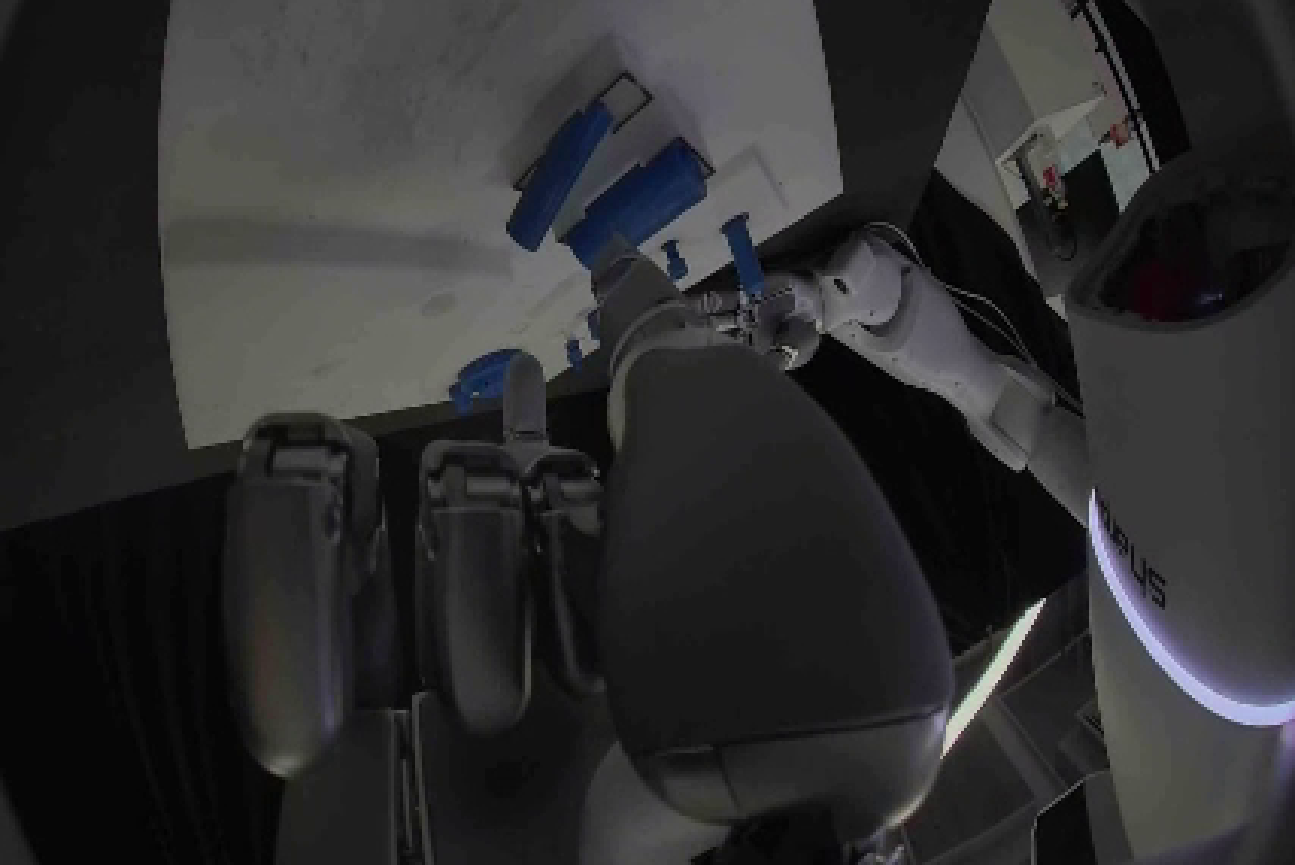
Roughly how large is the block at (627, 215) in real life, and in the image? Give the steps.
Actual size ≈ 6.0 cm
Endpoints: (577, 255), (703, 155)
Size in the image = sqrt((703 - 577)^2 + (255 - 155)^2) = 161 px
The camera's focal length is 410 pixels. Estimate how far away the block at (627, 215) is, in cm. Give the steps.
Distance = focal length * actual size / size in the image = 410 * 6.0 / 161 = 15.3 cm
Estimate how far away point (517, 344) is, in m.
0.332
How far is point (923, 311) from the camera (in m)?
0.390
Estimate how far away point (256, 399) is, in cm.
19.1
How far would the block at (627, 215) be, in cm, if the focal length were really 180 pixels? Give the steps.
Distance = focal length * actual size / size in the image = 180 * 6.0 / 161 = 6.7 cm
